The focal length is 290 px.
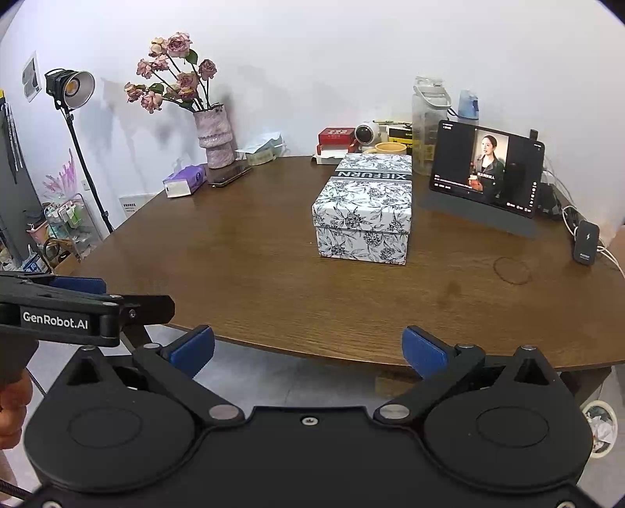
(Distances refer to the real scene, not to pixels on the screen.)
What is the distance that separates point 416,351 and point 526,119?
3.297ft

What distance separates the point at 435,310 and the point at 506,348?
4.72 inches

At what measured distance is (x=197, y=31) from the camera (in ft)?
2.549

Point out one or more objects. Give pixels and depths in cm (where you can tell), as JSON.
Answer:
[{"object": "purple tissue pack", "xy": [184, 181], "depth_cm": 80.6}, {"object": "studio lamp", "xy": [70, 88]}, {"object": "white floral-print box", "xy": [365, 207], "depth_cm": 45.2}, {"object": "black phone", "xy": [229, 176], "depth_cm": 88.8}, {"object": "brown wooden table", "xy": [254, 266], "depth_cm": 52.5}, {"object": "tablet", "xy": [486, 170], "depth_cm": 61.0}]

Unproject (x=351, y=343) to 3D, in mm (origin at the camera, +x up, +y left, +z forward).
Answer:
(-95, -51, 377)

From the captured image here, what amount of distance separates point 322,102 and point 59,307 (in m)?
0.963

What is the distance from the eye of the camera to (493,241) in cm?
51.0

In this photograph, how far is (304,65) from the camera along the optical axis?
2.617 feet

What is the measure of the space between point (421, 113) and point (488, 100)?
0.268m

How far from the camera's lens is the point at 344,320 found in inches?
16.12

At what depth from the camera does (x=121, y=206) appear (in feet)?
5.048

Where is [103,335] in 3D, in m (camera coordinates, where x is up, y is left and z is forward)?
(-0.031, 0.102, 0.116)

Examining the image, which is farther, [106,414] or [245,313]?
[245,313]

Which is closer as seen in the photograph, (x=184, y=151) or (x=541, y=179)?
(x=541, y=179)

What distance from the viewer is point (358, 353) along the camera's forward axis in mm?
365

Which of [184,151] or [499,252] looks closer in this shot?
[499,252]

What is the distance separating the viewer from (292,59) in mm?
794

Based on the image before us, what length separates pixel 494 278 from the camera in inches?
17.06
